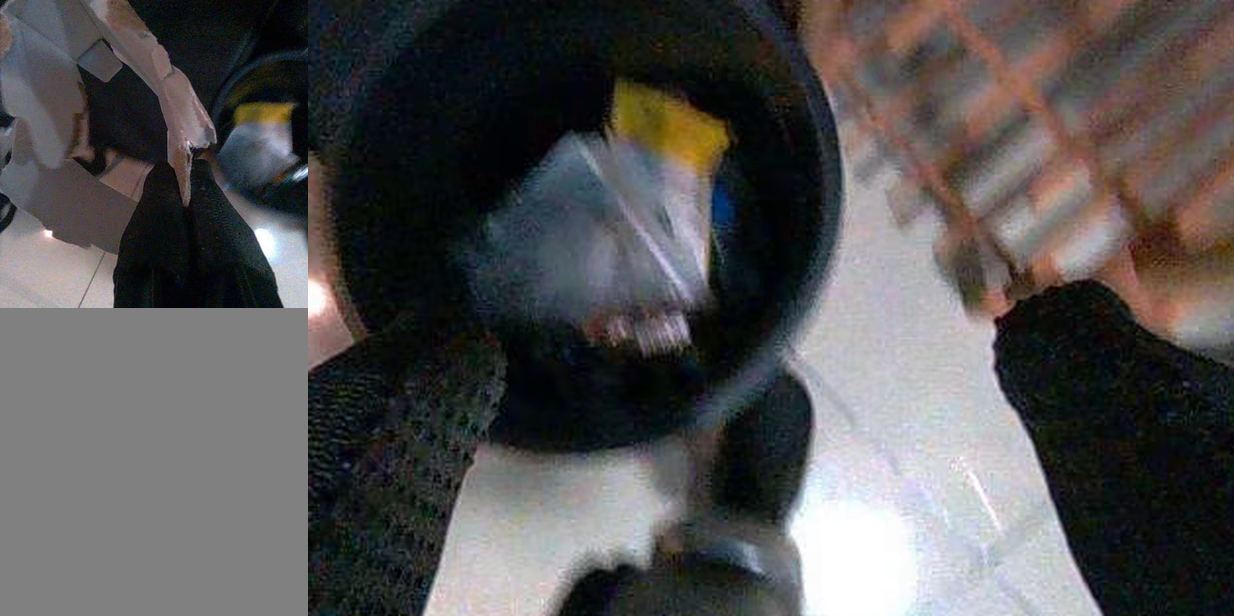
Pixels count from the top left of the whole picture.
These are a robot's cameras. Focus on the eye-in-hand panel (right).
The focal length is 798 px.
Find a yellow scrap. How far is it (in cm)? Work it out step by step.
Position in the image: (674, 128)
Opposite edges: (612, 101), (723, 150)
Apparent span = √((723 − 612)² + (150 − 101)²) = 121 px
Actual span ≈ 7.1 cm
Distance from the camera = focal length × actual span / apparent span = 798 × 7.1 / 121 = 46.8 cm
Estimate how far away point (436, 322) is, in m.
0.091
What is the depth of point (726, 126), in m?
0.466
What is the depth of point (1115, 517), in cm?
7.8
